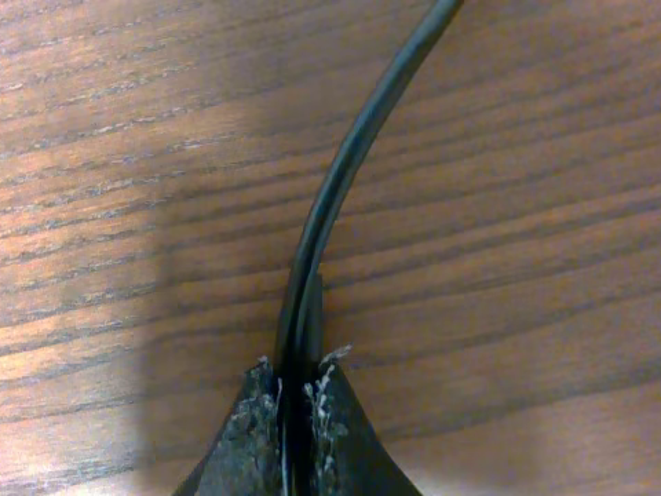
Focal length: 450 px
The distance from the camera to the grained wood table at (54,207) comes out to 98 millimeters.
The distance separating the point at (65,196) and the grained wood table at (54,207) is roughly 4 millimeters.
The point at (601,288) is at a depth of 106 millimeters.
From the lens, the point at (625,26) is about 109 millimeters away.
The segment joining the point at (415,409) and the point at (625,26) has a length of 100 millimeters.
